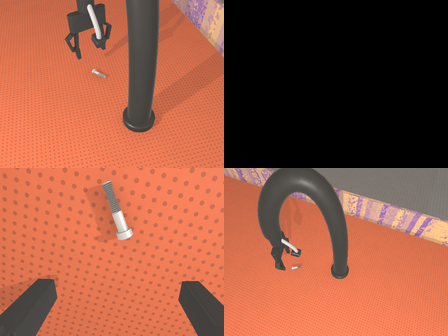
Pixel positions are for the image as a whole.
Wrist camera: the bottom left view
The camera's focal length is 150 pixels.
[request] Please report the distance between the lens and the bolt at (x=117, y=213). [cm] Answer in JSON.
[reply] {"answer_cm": 13}
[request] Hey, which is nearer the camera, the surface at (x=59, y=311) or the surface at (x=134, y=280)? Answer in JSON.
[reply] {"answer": "surface at (x=134, y=280)"}
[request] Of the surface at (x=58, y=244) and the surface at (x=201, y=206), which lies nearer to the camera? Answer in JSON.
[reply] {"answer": "surface at (x=201, y=206)"}
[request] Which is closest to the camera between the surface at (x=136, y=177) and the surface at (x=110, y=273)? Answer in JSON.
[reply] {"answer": "surface at (x=136, y=177)"}
